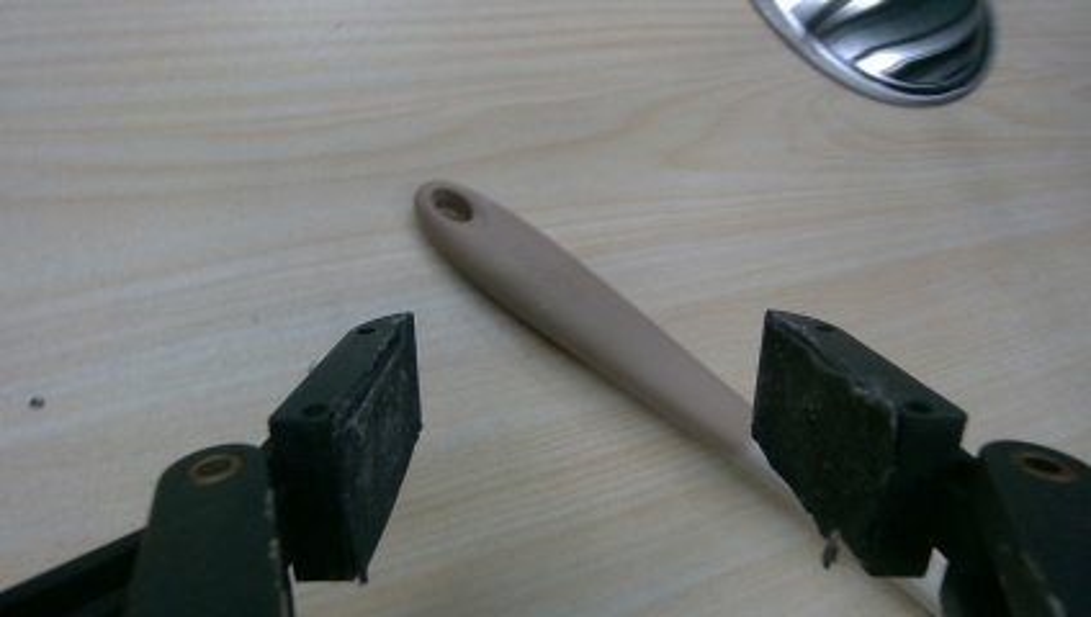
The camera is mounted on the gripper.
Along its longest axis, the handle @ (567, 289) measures twelve centimetres.
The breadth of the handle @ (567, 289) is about two centimetres.
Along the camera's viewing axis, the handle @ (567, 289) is seventeen centimetres out.
